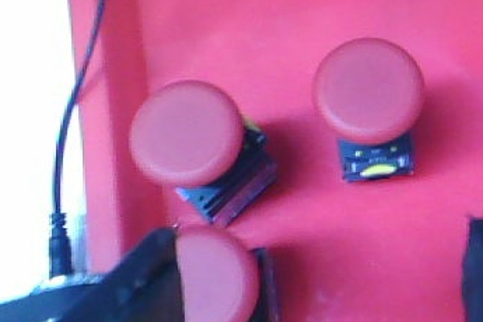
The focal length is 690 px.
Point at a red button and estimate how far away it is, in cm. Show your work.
Pixel: (186, 133)
Opposite edges: (130, 134), (242, 134)
Apparent size = 242 - 130 = 112 px
Real size ~ 3.8 cm
Distance = focal length * real size / apparent size = 690 * 3.8 / 112 = 23.4 cm
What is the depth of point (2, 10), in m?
0.345
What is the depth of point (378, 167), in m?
0.262
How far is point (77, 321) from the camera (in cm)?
8.3
